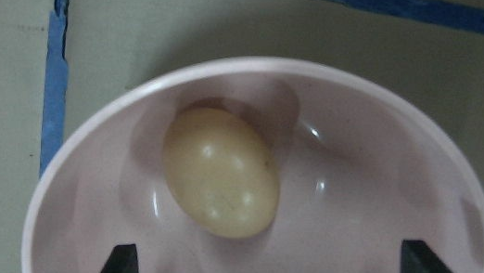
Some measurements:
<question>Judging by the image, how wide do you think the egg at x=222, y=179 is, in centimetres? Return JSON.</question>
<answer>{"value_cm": 5.6}</answer>
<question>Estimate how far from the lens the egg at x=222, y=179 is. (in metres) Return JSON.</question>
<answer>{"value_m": 0.169}</answer>
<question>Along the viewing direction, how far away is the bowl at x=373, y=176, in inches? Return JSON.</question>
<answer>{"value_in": 7.1}</answer>
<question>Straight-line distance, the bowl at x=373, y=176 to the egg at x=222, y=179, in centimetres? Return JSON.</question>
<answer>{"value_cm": 6.3}</answer>
